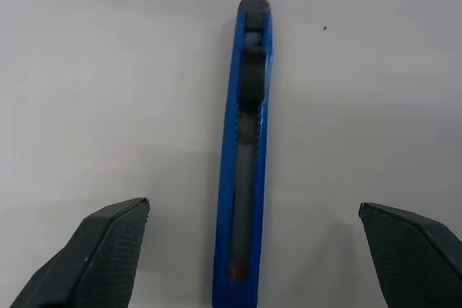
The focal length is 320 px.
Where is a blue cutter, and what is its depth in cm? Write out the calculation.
Location: (244, 139)
Edge pixels: (221, 159), (265, 162)
Size in pixels = √((265 - 221)² + (162 - 159)²) = 44 px
Actual size ≈ 1.5 cm
Depth = focal length × actual size / size in pixels = 320 × 1.5 / 44 = 10.9 cm
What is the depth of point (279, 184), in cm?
11.6
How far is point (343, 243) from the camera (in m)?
0.11
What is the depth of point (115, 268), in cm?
7.3
